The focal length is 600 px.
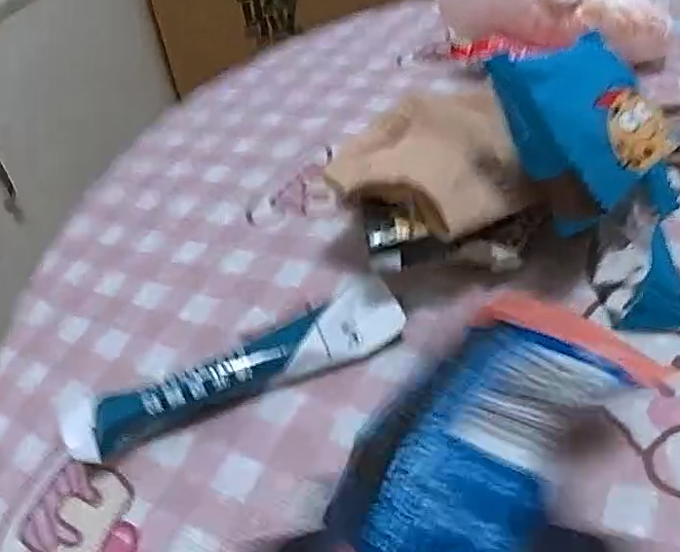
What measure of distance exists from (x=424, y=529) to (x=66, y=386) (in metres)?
0.135

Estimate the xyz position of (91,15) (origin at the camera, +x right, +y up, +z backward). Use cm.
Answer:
(-40.6, 41.5, -83.0)

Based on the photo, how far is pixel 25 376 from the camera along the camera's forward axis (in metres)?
0.195

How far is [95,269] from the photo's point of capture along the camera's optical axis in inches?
9.14

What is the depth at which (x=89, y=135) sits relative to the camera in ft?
2.818

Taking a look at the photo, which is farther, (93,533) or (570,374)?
(93,533)

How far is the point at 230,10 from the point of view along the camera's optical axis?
945 mm

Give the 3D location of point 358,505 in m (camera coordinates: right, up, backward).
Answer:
(0.003, -0.049, -0.121)

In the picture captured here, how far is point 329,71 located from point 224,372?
0.717ft

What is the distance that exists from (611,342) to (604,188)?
43mm

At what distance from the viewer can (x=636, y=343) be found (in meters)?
0.153

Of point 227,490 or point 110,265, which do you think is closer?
point 227,490

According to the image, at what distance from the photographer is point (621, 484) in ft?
0.408

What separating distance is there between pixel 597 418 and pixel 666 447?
20 mm

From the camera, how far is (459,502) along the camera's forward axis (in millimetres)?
111

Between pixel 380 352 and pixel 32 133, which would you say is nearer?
pixel 380 352

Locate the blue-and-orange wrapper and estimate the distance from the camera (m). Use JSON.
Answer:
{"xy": [481, 458], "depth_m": 0.115}

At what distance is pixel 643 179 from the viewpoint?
15.2 centimetres
